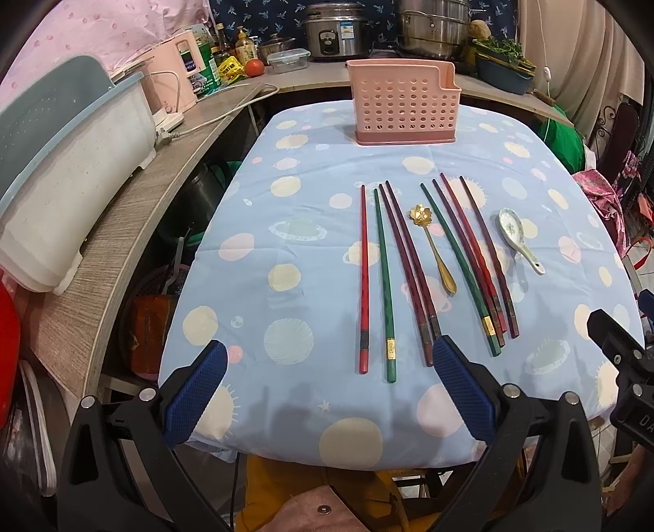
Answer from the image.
Where along the depth axis is the gold spoon at x=434, y=246, counting from the camera? Tell me briefly. Estimated at 26.4 cm.
nearer the camera? the blue spotted tablecloth at x=286, y=229 or the green chopstick at x=384, y=287
Tell me briefly. It looks like the green chopstick is nearer.
I'm trying to figure out how much farther back point x=280, y=119 is than the white ceramic soup spoon at x=518, y=238. Any idea? Tell me briefly. About 26.7 cm.
What distance separates the red chopstick at x=364, y=278 from the camera? Tell me briefly. I'd estimate 25.0 cm.
Quick one: depth of point x=404, y=406? Tell me briefly. Somewhere near 18.0 cm.
camera to point x=166, y=179 longer than camera to point x=525, y=249? (yes/no) Yes
I need to know if point x=175, y=188 is closer than 21 cm to the camera. (yes/no) No
Camera-to-point x=493, y=159 range? Tell me briefly. The camera is 34.0 cm from point x=493, y=159.
